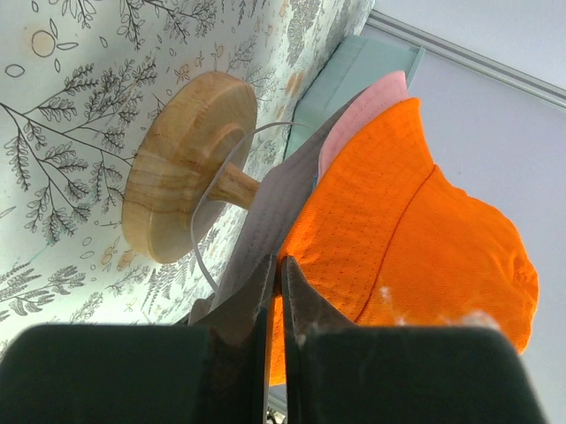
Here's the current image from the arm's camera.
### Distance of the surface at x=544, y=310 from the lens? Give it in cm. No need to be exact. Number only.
86

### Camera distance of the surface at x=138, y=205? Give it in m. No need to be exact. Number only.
0.20

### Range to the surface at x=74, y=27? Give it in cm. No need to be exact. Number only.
13

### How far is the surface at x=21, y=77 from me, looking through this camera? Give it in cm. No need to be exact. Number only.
12

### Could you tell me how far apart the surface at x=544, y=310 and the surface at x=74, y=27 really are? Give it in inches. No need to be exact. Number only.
42

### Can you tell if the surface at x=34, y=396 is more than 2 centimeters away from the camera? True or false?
true

